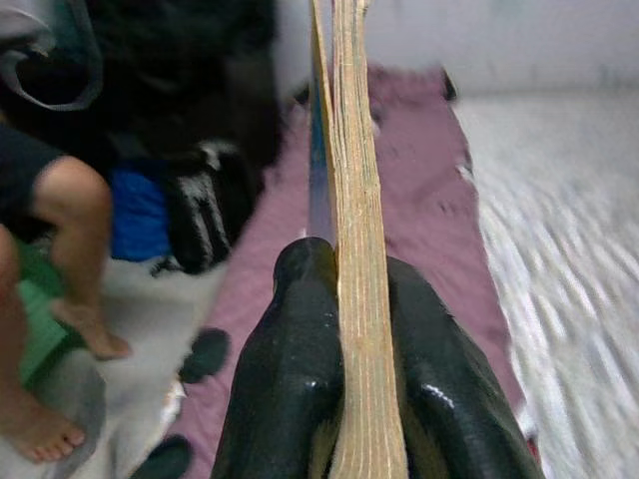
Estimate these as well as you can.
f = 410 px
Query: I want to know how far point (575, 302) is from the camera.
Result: Close to 21.1 inches.
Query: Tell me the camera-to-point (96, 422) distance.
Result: Estimated at 36.2 inches.
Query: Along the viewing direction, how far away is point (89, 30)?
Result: Around 35.8 inches.
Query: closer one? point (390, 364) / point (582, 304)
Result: Point (390, 364) is in front.
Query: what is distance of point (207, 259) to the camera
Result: Point (207, 259) sits about 49.5 inches away.
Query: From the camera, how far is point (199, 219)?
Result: Estimated at 47.4 inches.
